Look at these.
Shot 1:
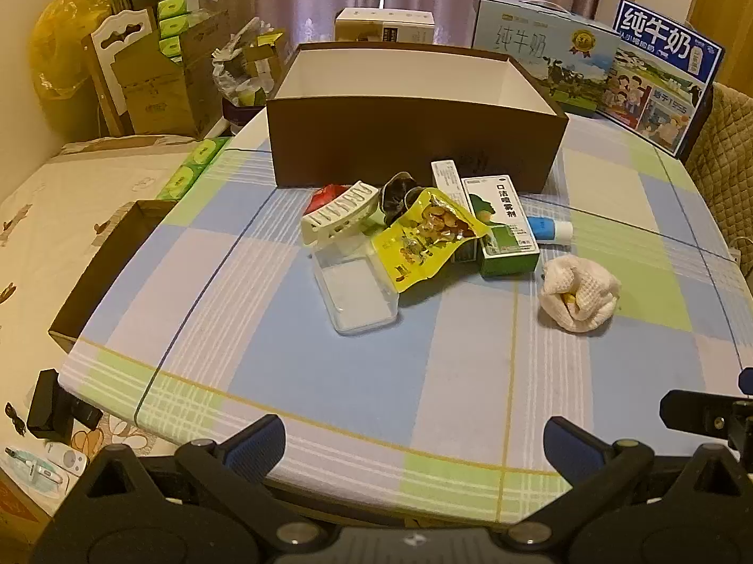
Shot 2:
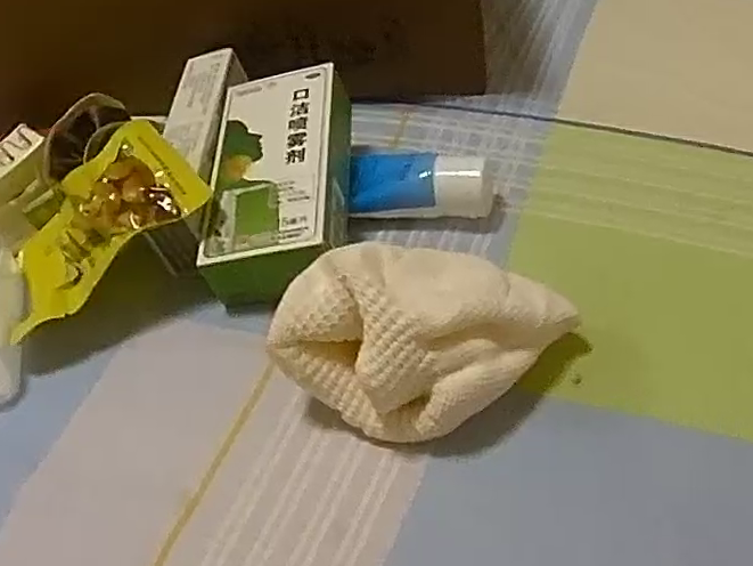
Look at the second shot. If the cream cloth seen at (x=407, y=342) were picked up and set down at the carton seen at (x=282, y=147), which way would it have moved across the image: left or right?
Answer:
left
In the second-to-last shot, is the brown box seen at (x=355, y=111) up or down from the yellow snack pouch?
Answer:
up
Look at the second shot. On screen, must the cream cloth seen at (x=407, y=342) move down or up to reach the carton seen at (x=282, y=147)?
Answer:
up
